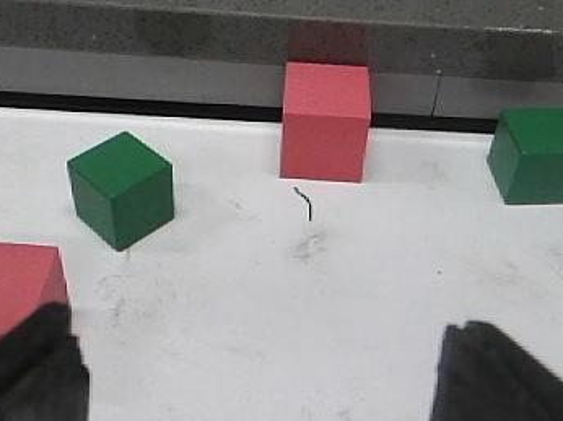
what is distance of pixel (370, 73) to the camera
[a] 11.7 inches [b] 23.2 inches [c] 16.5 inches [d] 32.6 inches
[b] 23.2 inches

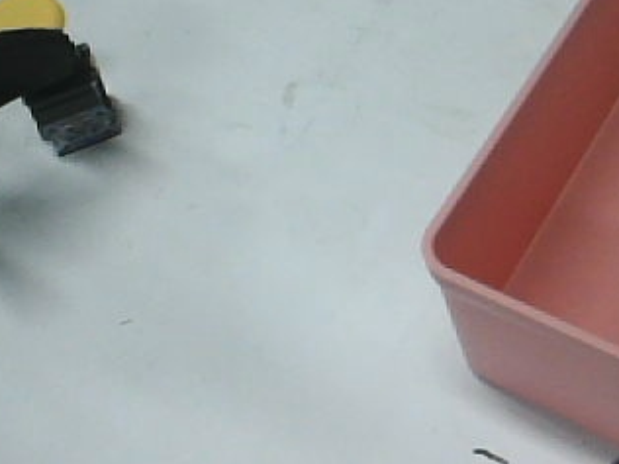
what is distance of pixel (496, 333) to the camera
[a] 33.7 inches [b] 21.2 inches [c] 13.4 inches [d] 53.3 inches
[c] 13.4 inches

